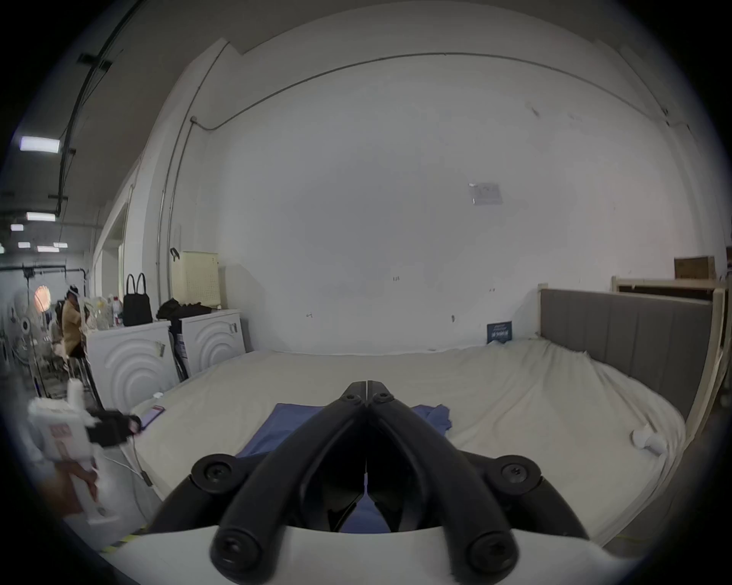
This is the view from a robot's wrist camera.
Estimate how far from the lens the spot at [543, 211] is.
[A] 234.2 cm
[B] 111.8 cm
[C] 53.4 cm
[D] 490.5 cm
B
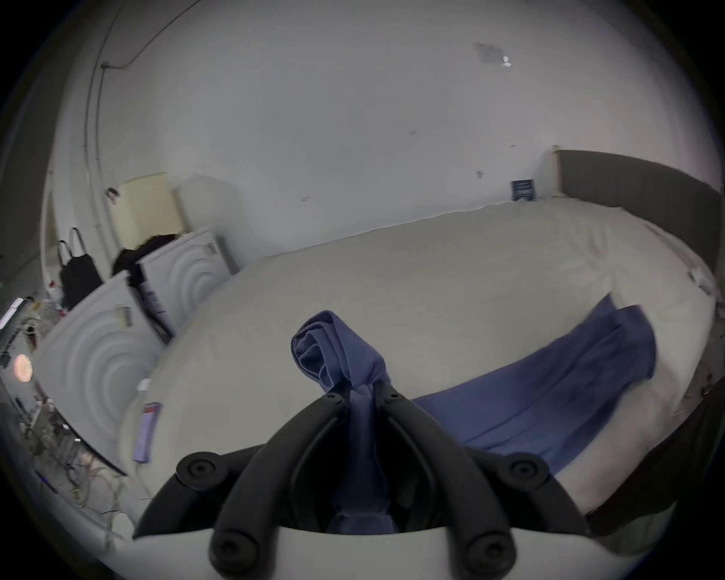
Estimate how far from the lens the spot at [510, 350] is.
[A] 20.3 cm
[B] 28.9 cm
B
